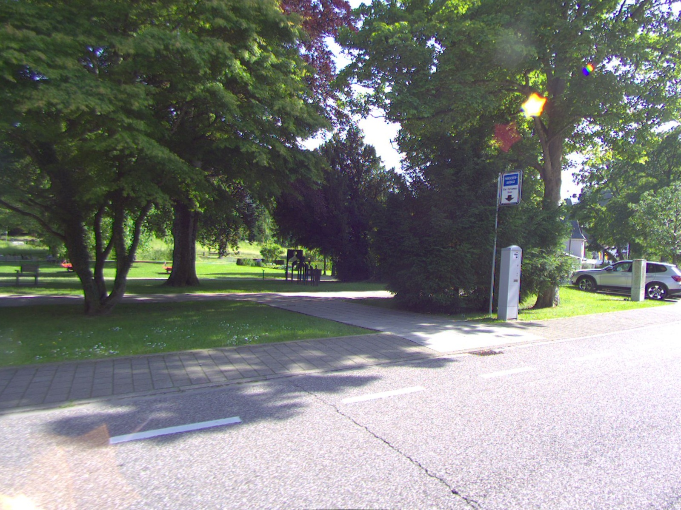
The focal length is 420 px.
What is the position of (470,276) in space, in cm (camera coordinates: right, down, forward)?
(343, 56, 1098)

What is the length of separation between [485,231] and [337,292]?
8225 mm

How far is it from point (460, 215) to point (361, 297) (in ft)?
18.9

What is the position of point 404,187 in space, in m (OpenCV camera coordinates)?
(1.91, -1.94, 12.53)

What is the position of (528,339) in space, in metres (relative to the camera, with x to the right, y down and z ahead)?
(3.54, 1.53, 7.77)

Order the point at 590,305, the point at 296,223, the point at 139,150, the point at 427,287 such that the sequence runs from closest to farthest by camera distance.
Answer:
the point at 139,150
the point at 427,287
the point at 590,305
the point at 296,223

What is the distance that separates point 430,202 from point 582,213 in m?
64.6

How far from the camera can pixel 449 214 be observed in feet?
37.1

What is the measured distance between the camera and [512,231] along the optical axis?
1094 cm

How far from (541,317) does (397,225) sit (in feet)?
14.4

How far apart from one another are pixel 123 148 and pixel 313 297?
8.55m

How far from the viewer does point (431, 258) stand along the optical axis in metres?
10.8

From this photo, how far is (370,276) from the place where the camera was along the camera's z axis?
102 ft

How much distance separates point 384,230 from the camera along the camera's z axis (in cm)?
1217

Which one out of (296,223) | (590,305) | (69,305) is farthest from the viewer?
(296,223)

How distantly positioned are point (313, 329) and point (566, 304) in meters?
10.4

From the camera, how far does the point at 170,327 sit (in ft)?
25.5

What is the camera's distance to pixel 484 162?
34.8ft

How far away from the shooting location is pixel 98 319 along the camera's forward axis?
8947 mm

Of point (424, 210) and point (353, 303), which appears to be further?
point (353, 303)

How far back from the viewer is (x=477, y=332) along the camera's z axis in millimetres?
8085

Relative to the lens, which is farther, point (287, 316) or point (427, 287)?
point (427, 287)

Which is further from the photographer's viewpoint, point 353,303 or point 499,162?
point 353,303
